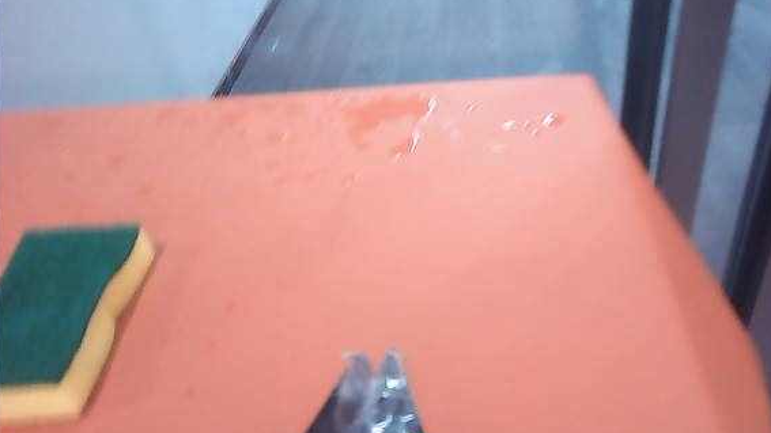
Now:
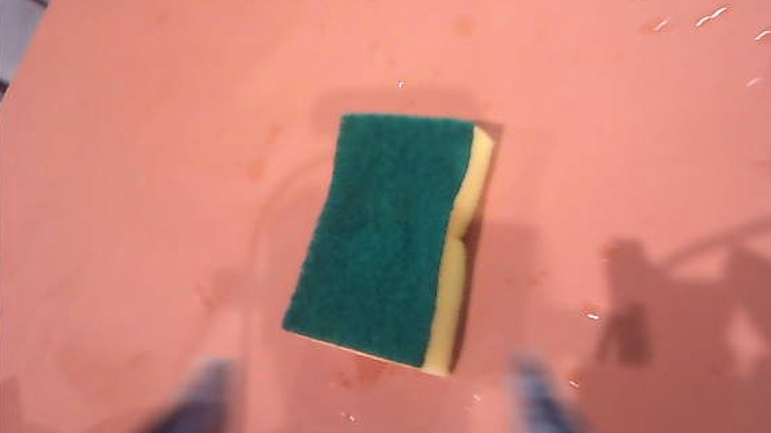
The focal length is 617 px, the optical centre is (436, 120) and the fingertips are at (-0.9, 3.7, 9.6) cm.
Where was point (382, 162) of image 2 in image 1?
[53, 259]
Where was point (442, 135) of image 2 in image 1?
[110, 236]
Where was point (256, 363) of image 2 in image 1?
out of view
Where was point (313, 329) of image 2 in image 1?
out of view
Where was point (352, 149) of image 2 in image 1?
[28, 253]
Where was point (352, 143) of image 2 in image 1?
[29, 249]
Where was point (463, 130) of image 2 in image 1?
[129, 231]
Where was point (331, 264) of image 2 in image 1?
out of view
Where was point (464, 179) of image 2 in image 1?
[124, 264]
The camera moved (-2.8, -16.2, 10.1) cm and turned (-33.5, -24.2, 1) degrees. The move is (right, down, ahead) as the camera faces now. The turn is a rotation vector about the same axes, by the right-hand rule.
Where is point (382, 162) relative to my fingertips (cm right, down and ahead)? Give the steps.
Match in image 1: (53, 259)
Lens distortion: small
Corrected for the turn = (53, 259) rotated by (33.5, 24.2, -1) degrees = (350, -109)
Parallax in y = -109 - 162 = -271 px
Pixels from centre = -109 - 120 = -229 px
Depth = (focal length × move down - pixels from centre × move ahead) / parallax = (617 × (-16.2) - (-229) × 10.1) / (-271) = (-9995.4 - (-2312.9)) / (-271) = -7682.5 / (-271) = 28.3 cm
Right of the camera = (x - centre x) × depth / focal length = (382 - 436) × 28.3 / 617 = -2.5 cm
Down from the camera = (y - centre y) × depth / focal length = (162 - 120) × 28.3 / 617 = 1.9 cm
From the fingertips = (right, down, depth) - fingertips = (-2.5, 1.9, 28.3) - (-0.9, 3.7, 9.6) = (-1.6, -1.8, 18.7) cm
Would closing now pinch that exact spot? no
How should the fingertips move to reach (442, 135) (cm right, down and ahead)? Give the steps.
Match in image 1: (110, 236)
Lens distortion: small
Corrected for the turn = (110, 236) rotated by (33.5, 24.2, -1) degrees = (392, -134)
Parallax in y = -134 - 135 = -269 px
Pixels from centre = -134 - 120 = -254 px
Depth = (focal length × move down - pixels from centre × move ahead) / parallax = (617 × (-16.2) - (-254) × 10.1) / (-269) = (-9995.4 - (-2565.4)) / (-269) = -7430 / (-269) = 27.6 cm
Right of the camera = (x - centre x) × depth / focal length = (442 - 436) × 27.6 / 617 = 0.3 cm
Down from the camera = (y - centre y) × depth / focal length = (135 - 120) × 27.6 / 617 = 0.7 cm
From the fingertips = (right, down, depth) - fingertips = (0.3, 0.7, 27.6) - (-0.9, 3.7, 9.6) = (1.2, -3.0, 18.0) cm
Would closing now pinch that exact spot? no
